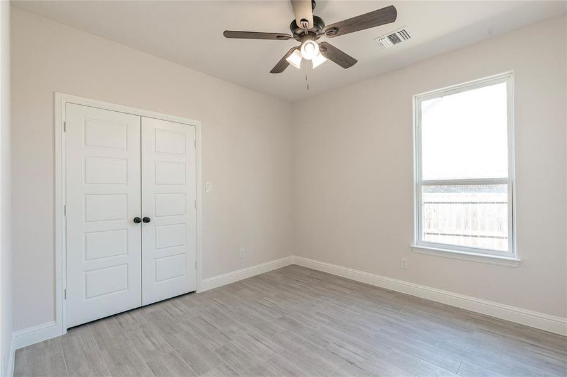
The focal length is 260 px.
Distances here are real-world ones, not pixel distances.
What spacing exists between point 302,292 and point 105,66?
3431mm

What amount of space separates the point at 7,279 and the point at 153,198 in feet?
4.58

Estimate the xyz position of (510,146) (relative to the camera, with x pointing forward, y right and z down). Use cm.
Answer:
(266, 232, -43)

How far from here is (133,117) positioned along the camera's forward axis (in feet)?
9.50

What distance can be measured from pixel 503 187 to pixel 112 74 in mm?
4283

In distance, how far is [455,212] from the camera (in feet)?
9.96

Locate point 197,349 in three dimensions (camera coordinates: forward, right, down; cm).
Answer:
(219, -72, 136)

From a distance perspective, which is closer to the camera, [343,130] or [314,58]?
[314,58]

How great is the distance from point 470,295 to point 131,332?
3500 millimetres

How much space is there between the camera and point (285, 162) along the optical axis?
4.68m

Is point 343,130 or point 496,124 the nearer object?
point 496,124

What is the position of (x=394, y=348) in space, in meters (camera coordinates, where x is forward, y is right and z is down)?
(2.18, 0.93, 1.34)

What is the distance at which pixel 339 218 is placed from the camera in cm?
408

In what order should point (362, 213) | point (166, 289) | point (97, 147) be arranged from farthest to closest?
point (362, 213) → point (166, 289) → point (97, 147)

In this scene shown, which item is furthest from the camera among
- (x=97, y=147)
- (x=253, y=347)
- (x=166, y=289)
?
(x=166, y=289)

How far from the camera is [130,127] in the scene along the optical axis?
2873mm

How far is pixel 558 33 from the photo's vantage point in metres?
2.39

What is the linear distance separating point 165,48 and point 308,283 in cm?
346

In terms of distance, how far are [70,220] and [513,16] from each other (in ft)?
15.0

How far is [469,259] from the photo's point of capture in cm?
285

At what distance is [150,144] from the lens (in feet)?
9.93

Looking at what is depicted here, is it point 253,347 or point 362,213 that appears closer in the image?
point 253,347

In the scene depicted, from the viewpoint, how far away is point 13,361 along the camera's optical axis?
78.7 inches
